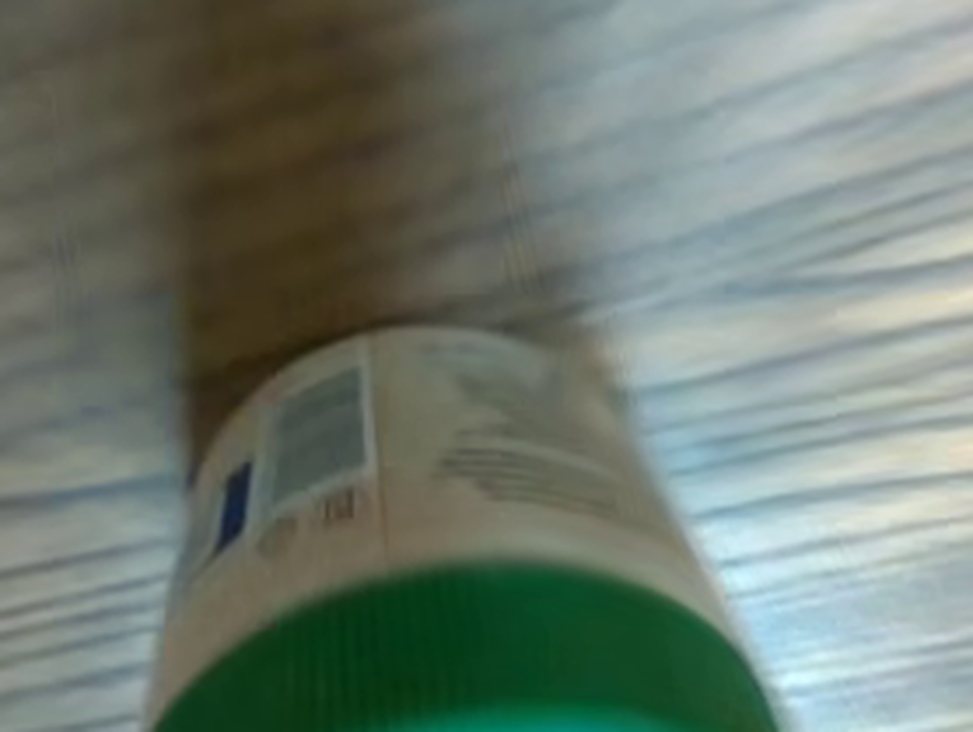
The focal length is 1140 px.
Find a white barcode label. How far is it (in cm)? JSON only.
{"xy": [316, 425], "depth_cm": 13.4}
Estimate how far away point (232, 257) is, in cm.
15.0
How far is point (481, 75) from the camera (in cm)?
14.3
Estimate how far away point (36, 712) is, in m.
0.179
